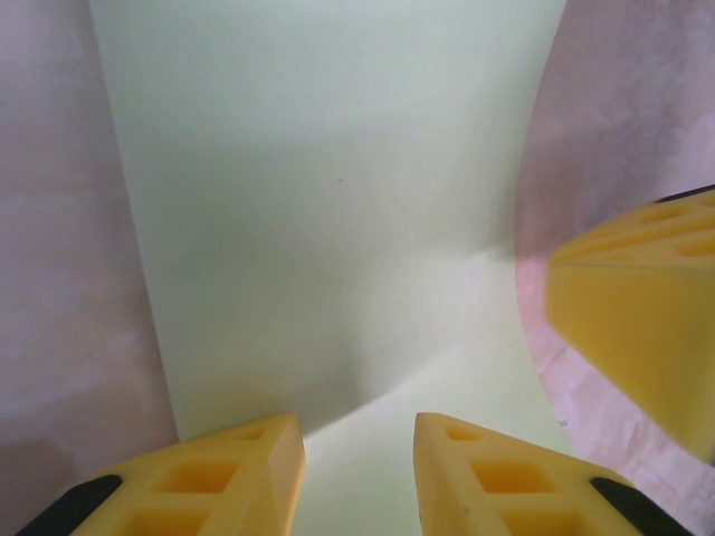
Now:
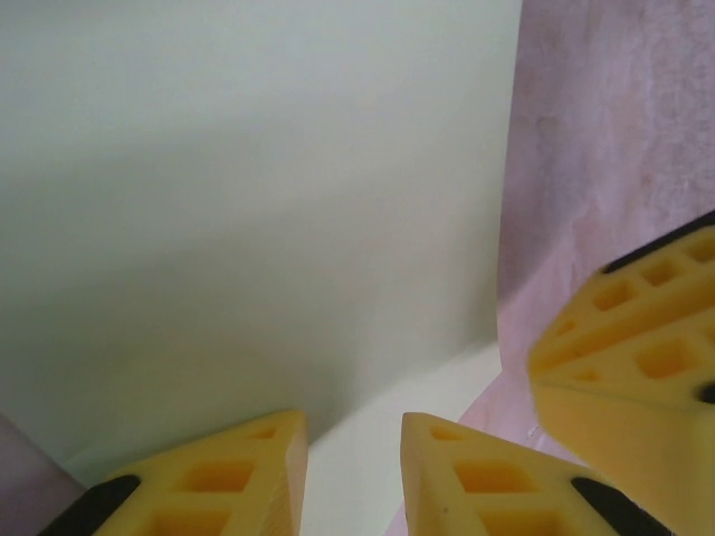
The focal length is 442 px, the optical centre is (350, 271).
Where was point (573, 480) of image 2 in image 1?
on the gripper
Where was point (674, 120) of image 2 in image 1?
out of view
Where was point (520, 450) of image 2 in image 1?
on the gripper
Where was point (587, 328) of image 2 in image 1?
moved
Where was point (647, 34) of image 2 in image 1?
out of view
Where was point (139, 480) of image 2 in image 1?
on the gripper
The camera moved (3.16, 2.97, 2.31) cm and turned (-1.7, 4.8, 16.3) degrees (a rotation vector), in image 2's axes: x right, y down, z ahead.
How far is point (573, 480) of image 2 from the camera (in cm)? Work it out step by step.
Match in image 1: it moves with the camera, so can't triangulate
Estimated depth ~ 6.2 cm
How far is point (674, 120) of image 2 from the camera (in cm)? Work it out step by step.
Match in image 1: out of view, so can't triangulate
Estimated depth ~ 27.5 cm
